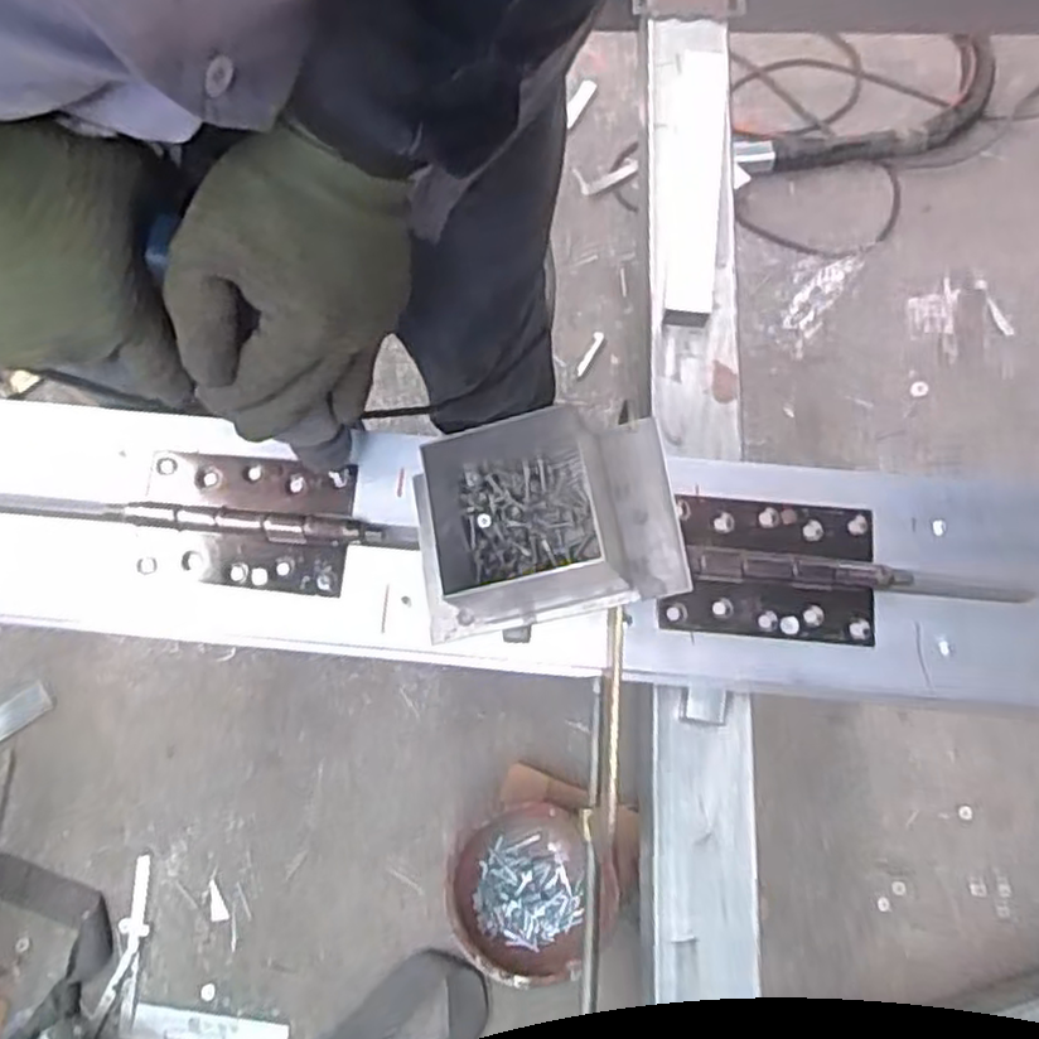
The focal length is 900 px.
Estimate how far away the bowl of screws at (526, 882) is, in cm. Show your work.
Edges: (513, 804), (513, 983)
Physical span ≈ 21.5 cm
Apparent span = 983 - 804 = 179 px
Distance from the camera = focal length * physical span / apparent span = 900 * 21.5 / 179 = 108.1 cm
